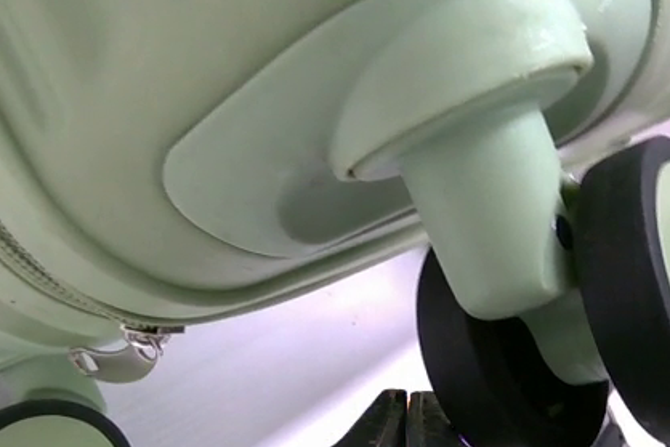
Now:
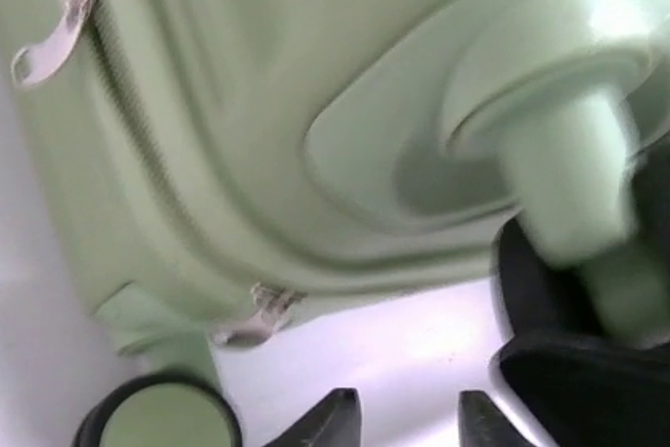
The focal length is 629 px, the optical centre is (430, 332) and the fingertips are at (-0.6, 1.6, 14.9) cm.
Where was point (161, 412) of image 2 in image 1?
[39, 440]
